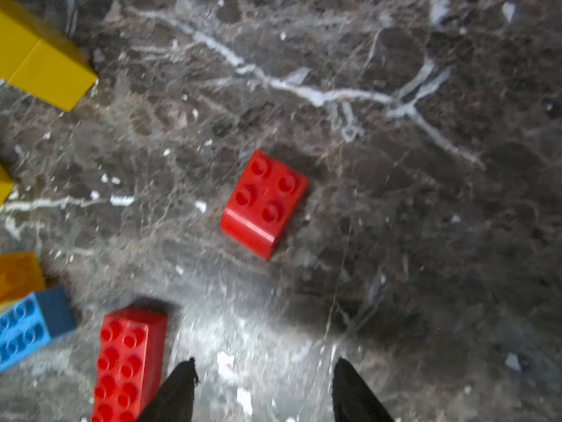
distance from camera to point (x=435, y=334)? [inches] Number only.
5.4
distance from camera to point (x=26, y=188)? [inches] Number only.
7.0
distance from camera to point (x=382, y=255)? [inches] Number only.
5.6
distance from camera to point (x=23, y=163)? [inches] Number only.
7.1
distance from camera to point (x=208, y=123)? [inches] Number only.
6.3
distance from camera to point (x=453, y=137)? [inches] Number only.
5.6
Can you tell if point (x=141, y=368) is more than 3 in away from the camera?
yes
